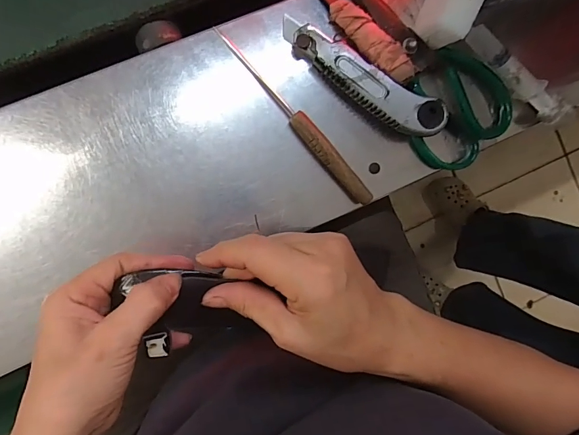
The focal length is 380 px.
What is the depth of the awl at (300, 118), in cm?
33.5
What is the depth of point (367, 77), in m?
0.324
